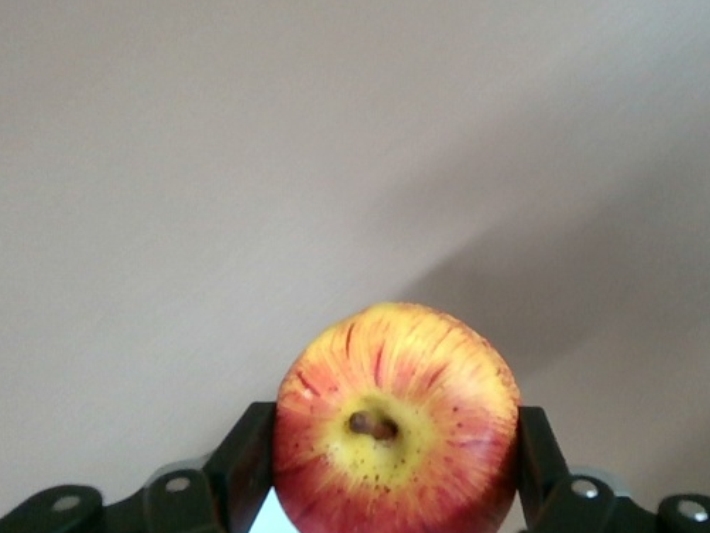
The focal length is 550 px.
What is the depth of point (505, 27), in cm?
28.4
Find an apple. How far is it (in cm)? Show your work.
Pixel: (396, 434)
Endpoints: (274, 439), (516, 439)
Size in pixels = 516 - 274 = 242 px
Real size ≈ 6.1 cm
Distance from the camera = focal length × real size / size in pixels = 550 × 6.1 / 242 = 13.9 cm
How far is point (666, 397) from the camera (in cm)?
28.5
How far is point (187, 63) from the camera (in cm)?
28.1
